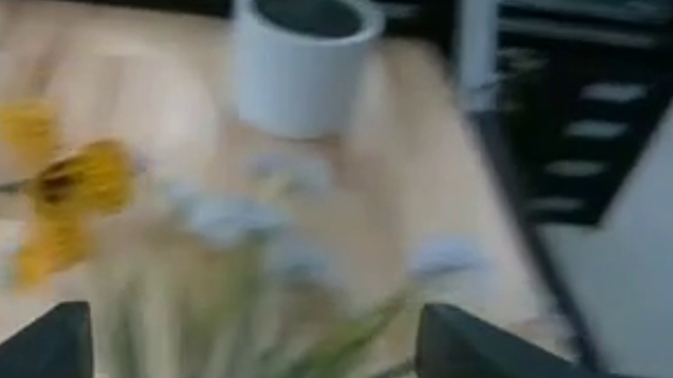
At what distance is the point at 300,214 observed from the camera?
465 millimetres

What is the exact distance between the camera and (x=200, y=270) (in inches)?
15.82

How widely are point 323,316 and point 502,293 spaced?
112 mm

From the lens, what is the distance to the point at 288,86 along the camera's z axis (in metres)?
0.495

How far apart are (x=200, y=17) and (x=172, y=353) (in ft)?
1.195

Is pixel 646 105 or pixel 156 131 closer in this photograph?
pixel 156 131

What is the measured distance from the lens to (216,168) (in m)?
0.481

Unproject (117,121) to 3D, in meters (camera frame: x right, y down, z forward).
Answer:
(-0.149, -0.046, 0.493)

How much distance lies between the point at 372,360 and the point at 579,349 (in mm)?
119

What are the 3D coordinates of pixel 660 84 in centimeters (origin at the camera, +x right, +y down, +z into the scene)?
(27.7, -9.1, 72.6)

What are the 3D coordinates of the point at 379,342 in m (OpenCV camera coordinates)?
(0.020, 0.080, 0.399)

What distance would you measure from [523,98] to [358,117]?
0.218m

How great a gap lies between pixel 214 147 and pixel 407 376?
0.659 feet

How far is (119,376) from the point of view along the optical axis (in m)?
0.341

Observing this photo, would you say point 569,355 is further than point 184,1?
No

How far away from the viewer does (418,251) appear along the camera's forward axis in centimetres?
46.4

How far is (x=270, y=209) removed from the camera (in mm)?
421

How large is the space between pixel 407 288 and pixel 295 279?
0.214ft

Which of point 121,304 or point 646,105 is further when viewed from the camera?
point 646,105

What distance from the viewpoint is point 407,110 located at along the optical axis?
588 mm

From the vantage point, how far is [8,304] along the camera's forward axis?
35.4 centimetres
